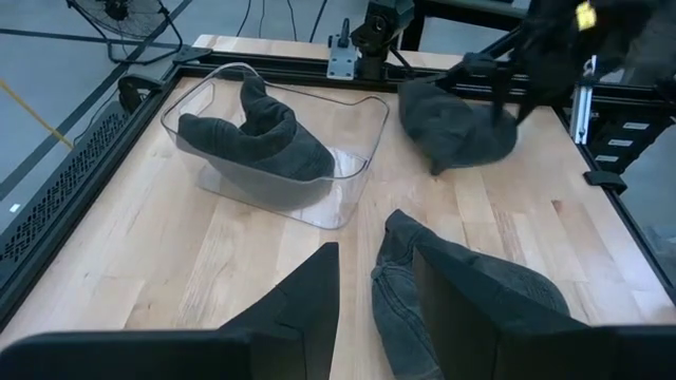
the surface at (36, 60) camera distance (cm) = 226
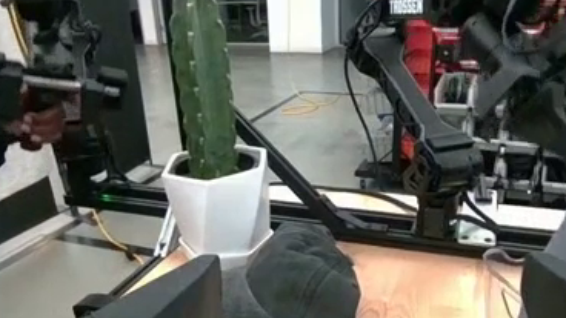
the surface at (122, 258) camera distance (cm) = 248
